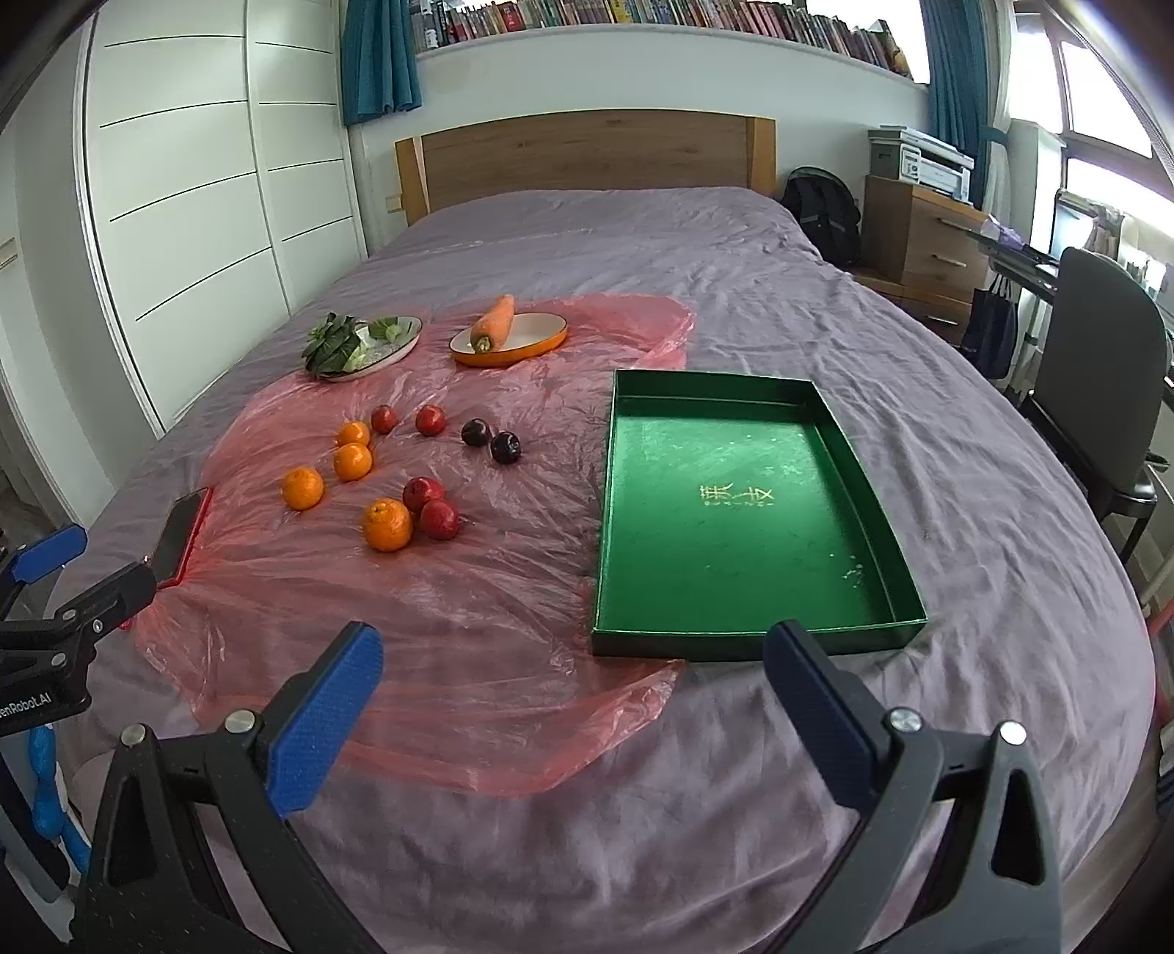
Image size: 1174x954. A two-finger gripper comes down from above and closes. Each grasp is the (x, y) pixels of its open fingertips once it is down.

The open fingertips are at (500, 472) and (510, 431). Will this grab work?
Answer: Yes

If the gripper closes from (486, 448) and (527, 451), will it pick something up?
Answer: Yes

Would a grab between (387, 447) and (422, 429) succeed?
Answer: No

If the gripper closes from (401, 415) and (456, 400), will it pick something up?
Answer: No

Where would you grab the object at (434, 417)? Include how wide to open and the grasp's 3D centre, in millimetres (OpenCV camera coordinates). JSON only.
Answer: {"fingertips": [[413, 429], [448, 412]], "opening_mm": 43, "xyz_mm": [-152, -76, 466]}

